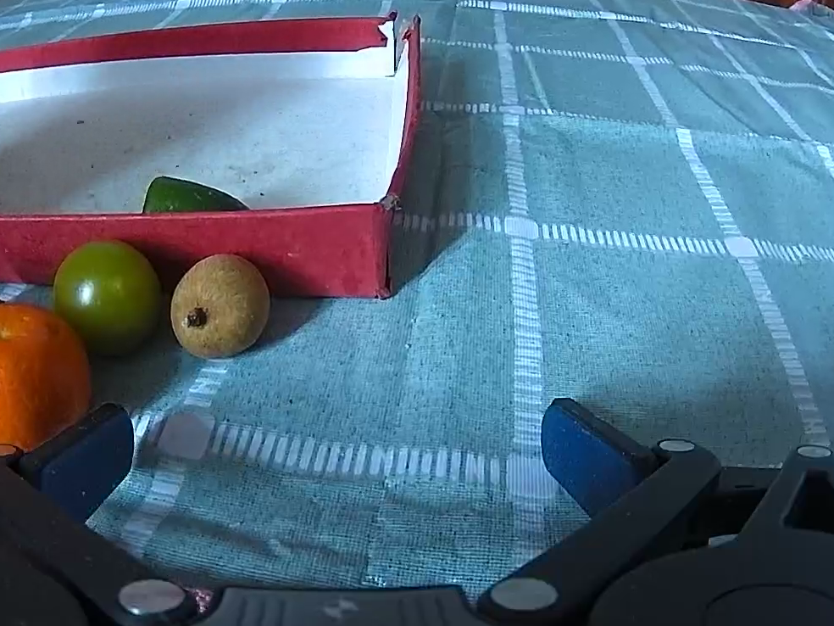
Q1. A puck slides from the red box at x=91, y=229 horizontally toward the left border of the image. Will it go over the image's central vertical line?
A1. no

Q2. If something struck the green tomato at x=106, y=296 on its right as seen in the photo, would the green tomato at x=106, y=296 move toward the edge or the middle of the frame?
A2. the edge

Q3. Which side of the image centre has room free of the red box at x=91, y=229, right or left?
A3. right

